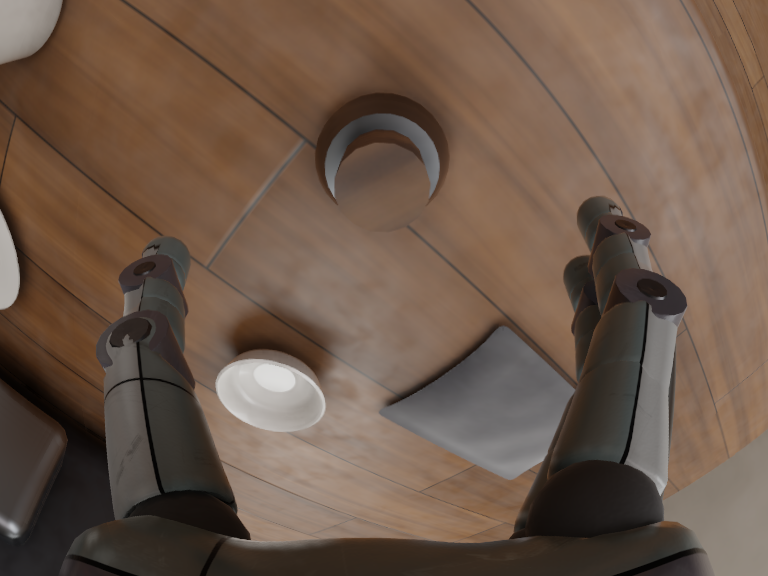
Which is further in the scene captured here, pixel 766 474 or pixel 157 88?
pixel 766 474

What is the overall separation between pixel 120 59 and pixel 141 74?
0.78 inches

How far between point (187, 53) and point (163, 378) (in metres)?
0.200

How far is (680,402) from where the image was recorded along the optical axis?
36.8cm

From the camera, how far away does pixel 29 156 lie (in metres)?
0.202

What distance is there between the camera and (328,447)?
15.18 inches

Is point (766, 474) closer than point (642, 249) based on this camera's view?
No

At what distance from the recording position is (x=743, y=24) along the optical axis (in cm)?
73.7

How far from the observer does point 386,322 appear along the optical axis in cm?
28.9

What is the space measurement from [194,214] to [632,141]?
291 millimetres

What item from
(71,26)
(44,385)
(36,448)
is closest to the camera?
(71,26)

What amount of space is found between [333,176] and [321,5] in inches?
3.77

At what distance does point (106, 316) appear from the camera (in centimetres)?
28.8

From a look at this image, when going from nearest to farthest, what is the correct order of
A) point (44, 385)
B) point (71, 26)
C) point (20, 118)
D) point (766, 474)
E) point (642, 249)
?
point (642, 249)
point (71, 26)
point (20, 118)
point (44, 385)
point (766, 474)

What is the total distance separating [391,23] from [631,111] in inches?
6.10

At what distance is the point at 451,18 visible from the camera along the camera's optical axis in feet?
0.570

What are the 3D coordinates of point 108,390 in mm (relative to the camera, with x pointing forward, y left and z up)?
(65, 56, -21)

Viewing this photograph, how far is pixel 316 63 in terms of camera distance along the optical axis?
188 mm

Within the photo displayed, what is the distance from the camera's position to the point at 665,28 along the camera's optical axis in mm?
162

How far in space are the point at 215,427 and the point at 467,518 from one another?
1.252ft

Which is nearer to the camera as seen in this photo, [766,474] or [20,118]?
[20,118]

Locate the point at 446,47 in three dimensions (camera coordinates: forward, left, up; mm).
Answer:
(183, -34, 129)

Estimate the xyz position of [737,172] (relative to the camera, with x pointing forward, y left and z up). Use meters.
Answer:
(0.211, -0.275, 0.090)
